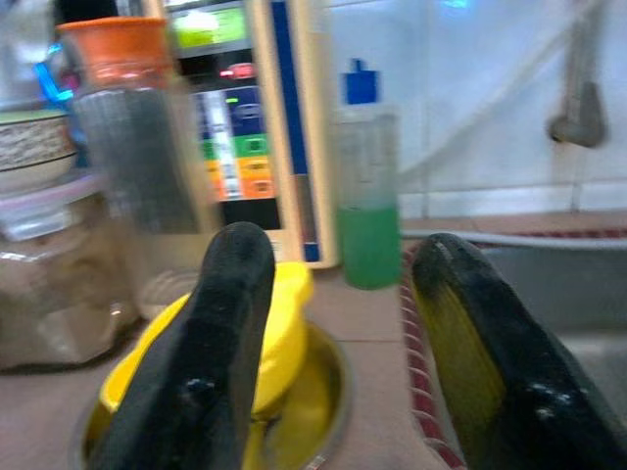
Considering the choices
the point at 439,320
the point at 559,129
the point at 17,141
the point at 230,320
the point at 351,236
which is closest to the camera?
the point at 230,320

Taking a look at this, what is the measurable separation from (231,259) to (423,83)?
45.4 cm

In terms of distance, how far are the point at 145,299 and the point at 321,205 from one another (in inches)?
7.01

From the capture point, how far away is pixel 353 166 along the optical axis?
336mm

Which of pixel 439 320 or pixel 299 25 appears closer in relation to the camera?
pixel 439 320

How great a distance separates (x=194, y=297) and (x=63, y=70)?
418mm

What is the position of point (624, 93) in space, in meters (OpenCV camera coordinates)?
(0.356, -0.161, 0.448)

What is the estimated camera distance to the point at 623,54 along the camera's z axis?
1.424 ft

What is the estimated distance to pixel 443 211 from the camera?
20.69 inches

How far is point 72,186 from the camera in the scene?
0.288 metres

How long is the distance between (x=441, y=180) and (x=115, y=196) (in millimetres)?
383

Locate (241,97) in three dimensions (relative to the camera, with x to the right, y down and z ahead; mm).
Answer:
(-62, -114, 329)

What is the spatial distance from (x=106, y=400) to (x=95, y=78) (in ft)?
0.701

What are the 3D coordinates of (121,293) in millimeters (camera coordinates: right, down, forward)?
(-161, 50, 325)

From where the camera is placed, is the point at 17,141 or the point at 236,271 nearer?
the point at 236,271

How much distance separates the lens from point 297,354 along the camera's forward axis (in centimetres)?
23.7

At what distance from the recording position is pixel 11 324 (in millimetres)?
287

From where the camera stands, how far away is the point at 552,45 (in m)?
0.437

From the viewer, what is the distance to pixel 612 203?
0.494 metres

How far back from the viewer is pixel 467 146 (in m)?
0.491

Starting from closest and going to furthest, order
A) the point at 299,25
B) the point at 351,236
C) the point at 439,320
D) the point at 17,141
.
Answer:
1. the point at 439,320
2. the point at 17,141
3. the point at 299,25
4. the point at 351,236

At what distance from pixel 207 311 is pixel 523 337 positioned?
0.172 feet

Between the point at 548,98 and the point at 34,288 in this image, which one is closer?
the point at 34,288
